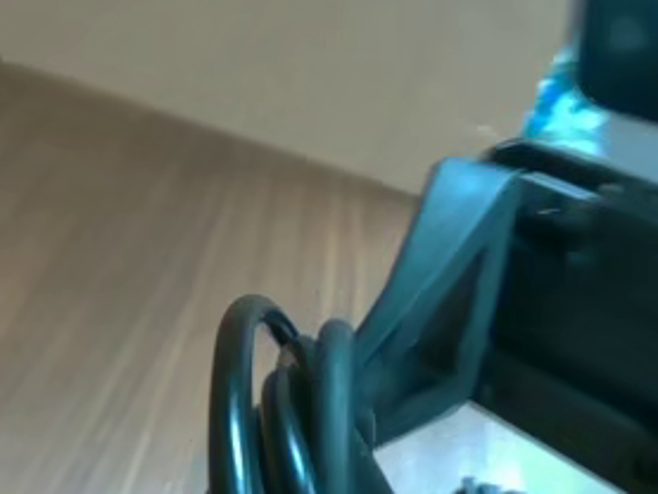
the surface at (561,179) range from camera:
18.5 cm
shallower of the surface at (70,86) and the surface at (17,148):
the surface at (17,148)
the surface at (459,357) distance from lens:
18.5 cm
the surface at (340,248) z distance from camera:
76.3 cm
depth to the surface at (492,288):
18.5 cm
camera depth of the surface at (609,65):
16.1 cm
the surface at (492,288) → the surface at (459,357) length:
1.8 cm
